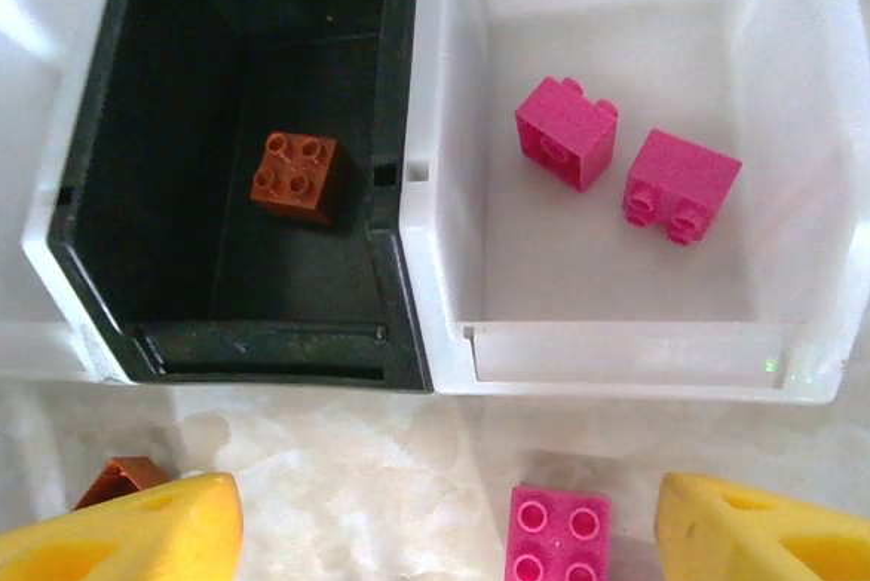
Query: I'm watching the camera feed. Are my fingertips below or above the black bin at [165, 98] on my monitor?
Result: Below
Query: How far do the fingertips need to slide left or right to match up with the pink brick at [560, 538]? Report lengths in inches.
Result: Right 1.4 inches
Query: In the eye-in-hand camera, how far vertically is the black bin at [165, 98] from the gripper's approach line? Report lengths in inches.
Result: Up 1.5 inches
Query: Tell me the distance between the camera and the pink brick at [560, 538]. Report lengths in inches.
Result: 7.2 inches
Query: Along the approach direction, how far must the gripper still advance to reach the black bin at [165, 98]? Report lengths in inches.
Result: 6.7 inches
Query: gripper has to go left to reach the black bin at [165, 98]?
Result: Yes
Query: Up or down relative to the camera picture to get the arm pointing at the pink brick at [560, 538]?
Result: Down
